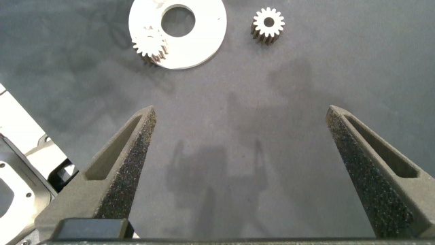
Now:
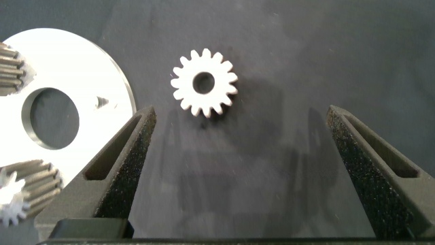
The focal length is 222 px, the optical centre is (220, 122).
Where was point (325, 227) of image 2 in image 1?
[305, 119]
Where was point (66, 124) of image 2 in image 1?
[180, 27]
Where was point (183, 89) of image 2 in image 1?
[258, 21]
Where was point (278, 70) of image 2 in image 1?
[299, 34]
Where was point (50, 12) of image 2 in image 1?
out of view
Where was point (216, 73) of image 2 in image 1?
[275, 20]
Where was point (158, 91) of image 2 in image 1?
[237, 26]
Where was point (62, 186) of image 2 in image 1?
[168, 57]
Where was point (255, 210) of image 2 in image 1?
[270, 101]
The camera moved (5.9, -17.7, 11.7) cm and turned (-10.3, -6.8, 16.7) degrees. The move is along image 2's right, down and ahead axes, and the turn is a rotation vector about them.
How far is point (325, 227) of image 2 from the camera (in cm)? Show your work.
In image 1: (305, 119)
Lens distortion: small
Without the rotation = (305, 119) rotated by (10.3, 6.8, -16.7) degrees = (329, 47)
Disparity in y = 47 - 227 = -180 px
Pixels from centre = 47 - 122 = -75 px
Depth = (focal length * move down - pixels from centre * move ahead) / disparity = (222 * (-17.7) - (-75) * 11.7) / (-180) = (-3929.4 - (-877.5)) / (-180) = -3051.9 / (-180) = 17.0 cm
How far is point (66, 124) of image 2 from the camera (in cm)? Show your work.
In image 1: (180, 27)
Lens distortion: small
Without the rotation = (180, 27) rotated by (10.3, 6.8, -16.7) degrees = (171, -8)
Disparity in y = -8 - 124 = -132 px
Pixels from centre = -8 - 122 = -130 px
Depth = (focal length * move down - pixels from centre * move ahead) / disparity = (222 * (-17.7) - (-130) * 11.7) / (-132) = (-3929.4 - (-1521)) / (-132) = -2408.4 / (-132) = 18.2 cm
